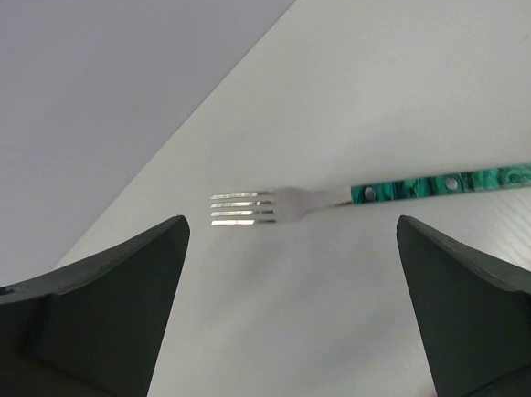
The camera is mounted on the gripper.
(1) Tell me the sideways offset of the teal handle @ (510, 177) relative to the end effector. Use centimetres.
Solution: Right 12.2 cm
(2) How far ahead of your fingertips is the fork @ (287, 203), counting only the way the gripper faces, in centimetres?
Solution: 6.6 cm
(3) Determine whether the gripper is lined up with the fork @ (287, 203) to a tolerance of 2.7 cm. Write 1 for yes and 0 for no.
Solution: 0
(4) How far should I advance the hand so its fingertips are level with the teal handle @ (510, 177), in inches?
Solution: 1.7 in
